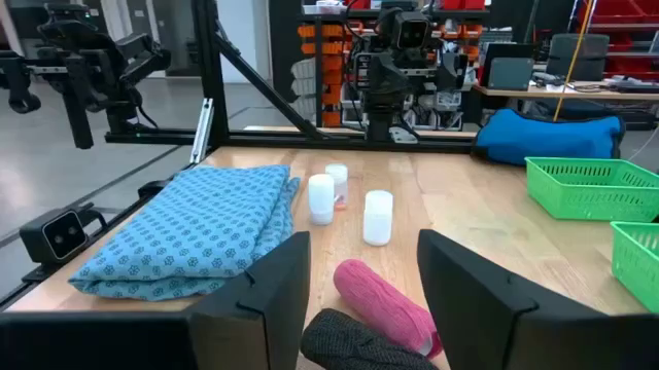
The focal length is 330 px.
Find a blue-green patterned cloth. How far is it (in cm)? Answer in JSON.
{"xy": [216, 220], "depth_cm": 35.4}
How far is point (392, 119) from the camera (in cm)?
70.9
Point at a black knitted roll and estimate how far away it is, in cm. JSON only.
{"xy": [342, 345], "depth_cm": 23.7}
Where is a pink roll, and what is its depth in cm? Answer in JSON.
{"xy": [389, 312], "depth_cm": 25.6}
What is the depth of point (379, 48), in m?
0.610
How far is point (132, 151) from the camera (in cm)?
274.8
